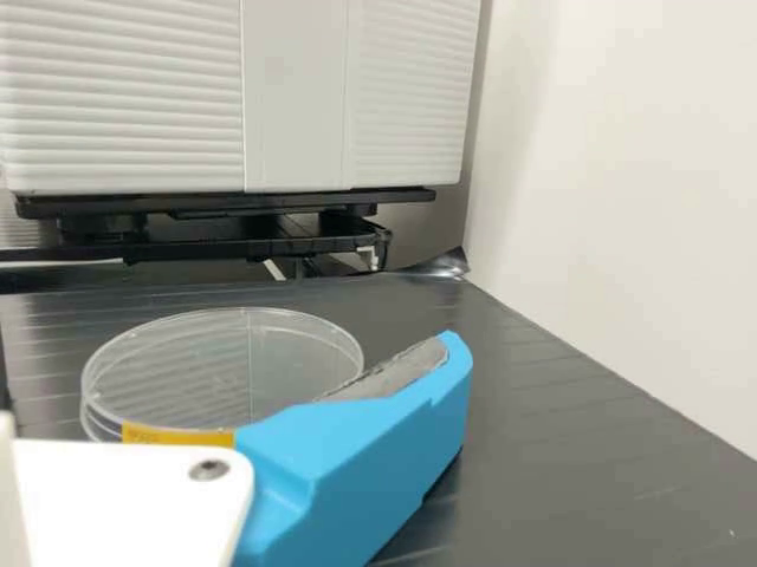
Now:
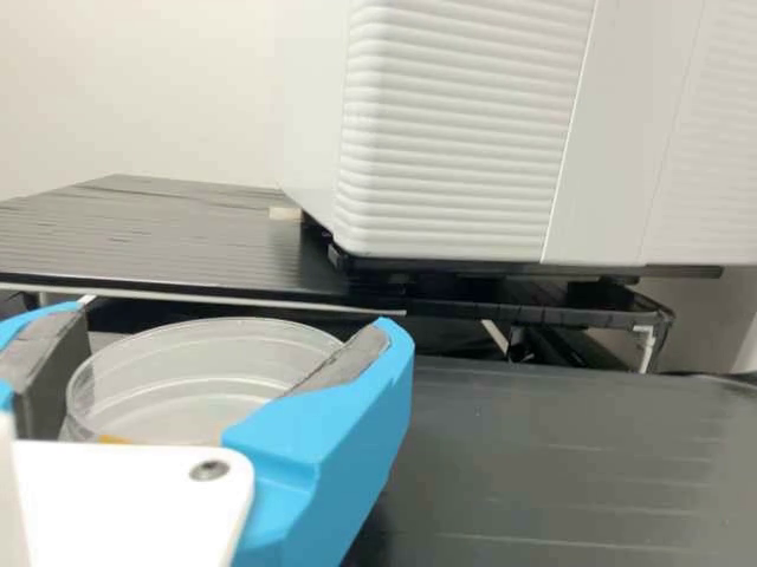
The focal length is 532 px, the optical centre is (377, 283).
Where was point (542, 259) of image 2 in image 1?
[245, 187]
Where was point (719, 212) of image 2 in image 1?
[410, 135]
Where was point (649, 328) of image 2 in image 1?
[371, 248]
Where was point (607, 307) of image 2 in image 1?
[334, 234]
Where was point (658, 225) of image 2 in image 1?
[354, 150]
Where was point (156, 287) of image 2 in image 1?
out of view
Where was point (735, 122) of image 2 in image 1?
[407, 48]
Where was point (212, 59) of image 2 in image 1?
out of view
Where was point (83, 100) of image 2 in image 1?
out of view
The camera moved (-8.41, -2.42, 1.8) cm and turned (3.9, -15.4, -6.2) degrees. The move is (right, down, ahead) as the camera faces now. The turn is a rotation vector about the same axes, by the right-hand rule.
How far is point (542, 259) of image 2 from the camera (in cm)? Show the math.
Same point in image 1: (245, 187)
Lens distortion: small
Corrected for the turn = (245, 187) rotated by (-3.9, 15.4, 6.2) degrees = (400, 221)
Shift in x = 400 - 542 = -142 px
Pixels from centre = 400 - 377 = 23 px
Depth = (focal length * move right - pixels from centre * move ahead) / shift = (532 * (-8.41) - 23 * 1.8) / (-142) = (-4474.12 - 41.4) / (-142) = -4515.52 / (-142) = 31.8 cm
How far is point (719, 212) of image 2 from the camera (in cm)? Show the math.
Same point in image 1: (410, 135)
Lens distortion: small
Corrected for the turn = (410, 135) rotated by (-3.9, 15.4, 6.2) degrees = (573, 179)
Shift in x = 573 - 719 = -146 px
Pixels from centre = 573 - 377 = 196 px
Depth = (focal length * move right - pixels from centre * move ahead) / shift = (532 * (-8.41) - 196 * 1.8) / (-146) = (-4474.12 - 352.8) / (-146) = -4826.92 / (-146) = 33.1 cm
